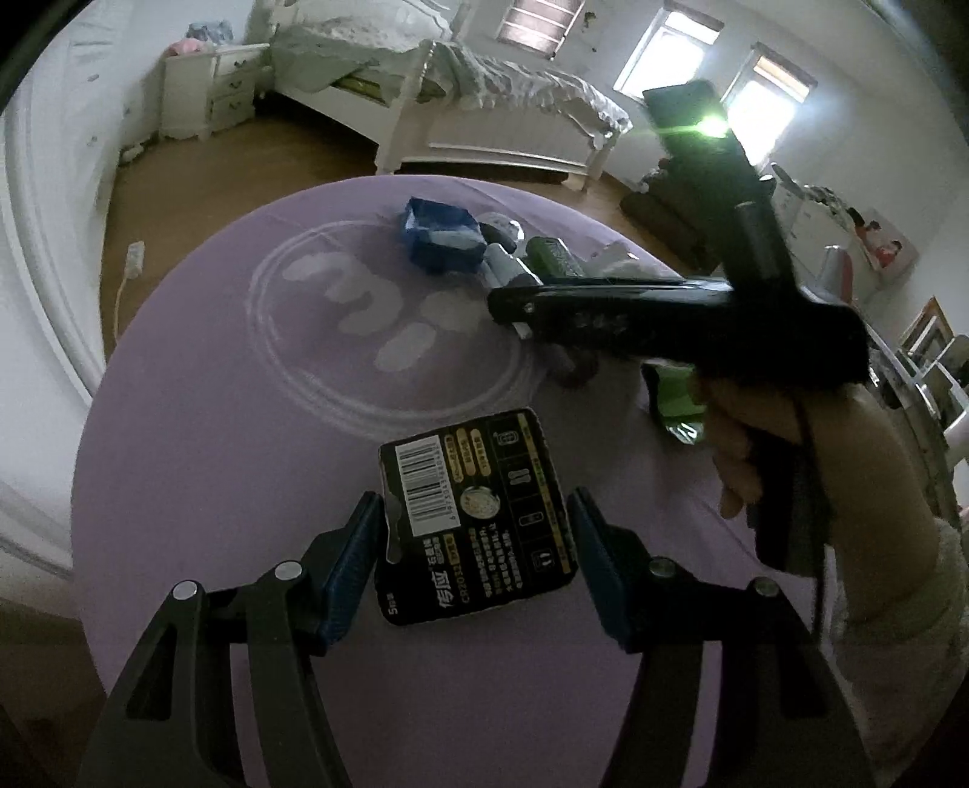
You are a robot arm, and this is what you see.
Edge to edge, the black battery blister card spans 5.6 centimeters.
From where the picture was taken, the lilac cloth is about 11.9 centimeters away.
